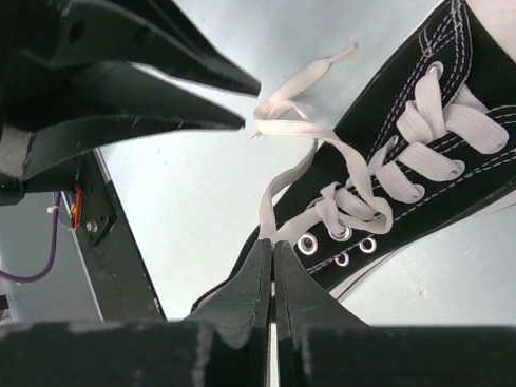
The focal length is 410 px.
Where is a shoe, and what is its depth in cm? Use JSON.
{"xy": [484, 114], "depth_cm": 13.9}
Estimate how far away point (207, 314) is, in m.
0.08
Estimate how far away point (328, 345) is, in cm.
3.4
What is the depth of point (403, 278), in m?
0.22
